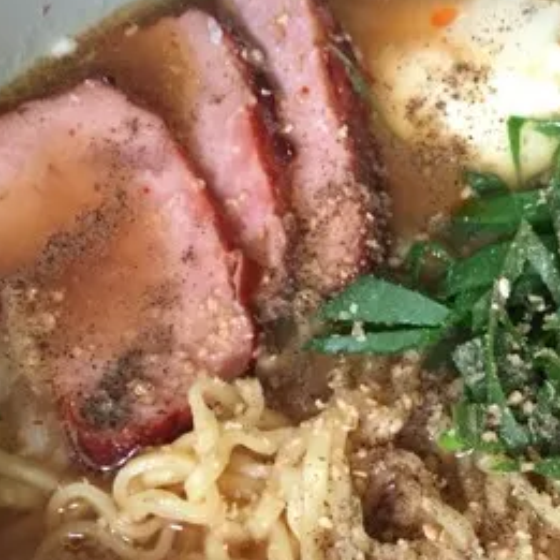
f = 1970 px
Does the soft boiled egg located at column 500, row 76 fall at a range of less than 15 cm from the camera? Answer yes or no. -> No.
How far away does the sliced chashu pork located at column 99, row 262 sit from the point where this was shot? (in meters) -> 0.299 m.
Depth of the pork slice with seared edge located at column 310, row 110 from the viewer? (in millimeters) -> 311 mm.
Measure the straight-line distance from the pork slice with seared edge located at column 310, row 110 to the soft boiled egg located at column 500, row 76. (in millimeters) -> 32 mm.
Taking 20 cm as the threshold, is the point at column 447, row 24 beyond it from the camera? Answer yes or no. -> Yes.
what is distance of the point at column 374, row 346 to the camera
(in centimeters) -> 28.9 cm.
